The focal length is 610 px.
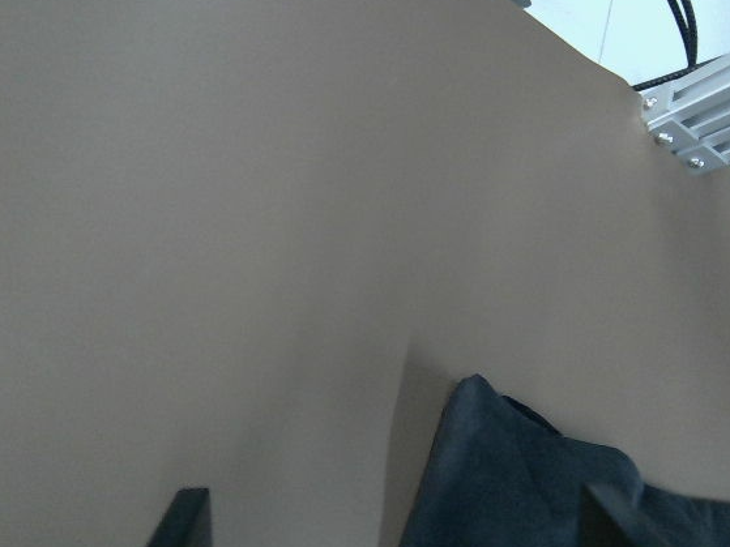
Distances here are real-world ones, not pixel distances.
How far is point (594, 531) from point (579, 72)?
0.32 meters

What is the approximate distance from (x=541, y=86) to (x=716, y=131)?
11.2 cm

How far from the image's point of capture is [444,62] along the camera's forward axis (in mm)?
330

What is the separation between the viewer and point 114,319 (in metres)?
0.23

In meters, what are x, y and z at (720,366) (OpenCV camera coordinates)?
(0.224, 0.058, 0.389)

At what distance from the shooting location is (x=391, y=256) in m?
0.29

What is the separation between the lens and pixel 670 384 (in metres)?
0.36

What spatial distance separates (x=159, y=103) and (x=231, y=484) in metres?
0.16

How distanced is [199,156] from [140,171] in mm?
26

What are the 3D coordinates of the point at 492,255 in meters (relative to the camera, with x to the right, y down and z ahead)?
(0.067, -0.010, 0.321)

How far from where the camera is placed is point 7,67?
0.752 feet

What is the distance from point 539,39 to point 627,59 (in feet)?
0.59

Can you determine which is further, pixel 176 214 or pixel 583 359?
pixel 583 359

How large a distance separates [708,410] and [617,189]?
14.5 centimetres

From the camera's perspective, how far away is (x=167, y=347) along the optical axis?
232 mm

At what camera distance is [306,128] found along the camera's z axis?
11.18 inches

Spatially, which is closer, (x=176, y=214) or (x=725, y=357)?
(x=176, y=214)

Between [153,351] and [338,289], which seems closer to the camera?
[153,351]

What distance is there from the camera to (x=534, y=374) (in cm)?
31.8

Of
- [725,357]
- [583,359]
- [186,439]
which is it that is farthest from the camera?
[725,357]

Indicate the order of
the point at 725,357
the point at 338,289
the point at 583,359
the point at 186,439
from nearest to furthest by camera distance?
1. the point at 186,439
2. the point at 338,289
3. the point at 583,359
4. the point at 725,357

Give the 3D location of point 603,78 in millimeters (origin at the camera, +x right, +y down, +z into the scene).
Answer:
(148, -121, 383)

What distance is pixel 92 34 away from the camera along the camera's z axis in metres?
0.25
